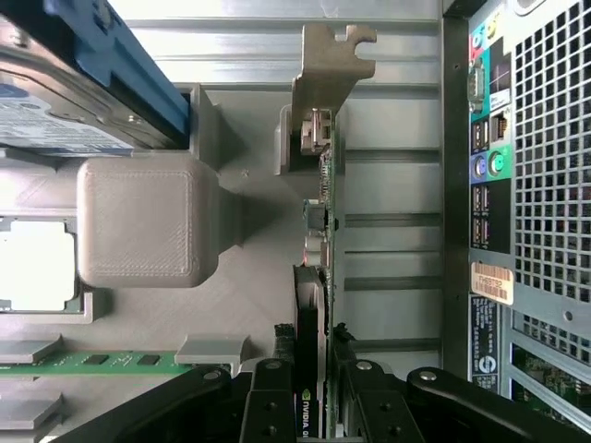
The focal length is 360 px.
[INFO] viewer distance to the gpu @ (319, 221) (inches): 6
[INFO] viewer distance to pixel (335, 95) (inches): 5
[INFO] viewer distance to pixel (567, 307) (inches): 6
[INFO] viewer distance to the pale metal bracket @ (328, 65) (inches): 4
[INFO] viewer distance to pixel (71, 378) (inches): 9
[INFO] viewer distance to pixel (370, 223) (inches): 9
